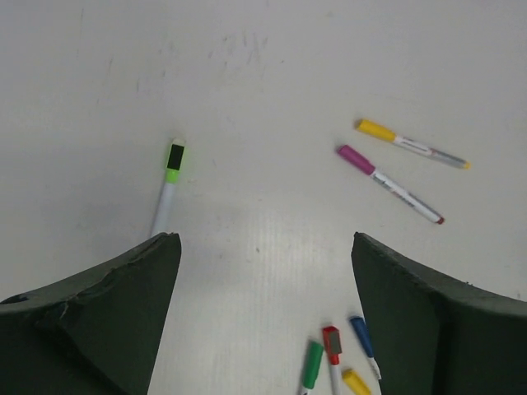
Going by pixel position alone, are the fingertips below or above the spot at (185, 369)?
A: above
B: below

A: above

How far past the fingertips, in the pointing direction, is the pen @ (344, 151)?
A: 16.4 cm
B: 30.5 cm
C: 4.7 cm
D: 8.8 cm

A: 16.4 cm

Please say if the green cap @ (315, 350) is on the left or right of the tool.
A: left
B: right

B: right

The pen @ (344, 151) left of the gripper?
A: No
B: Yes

A: No

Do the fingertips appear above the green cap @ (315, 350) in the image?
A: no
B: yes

B: yes

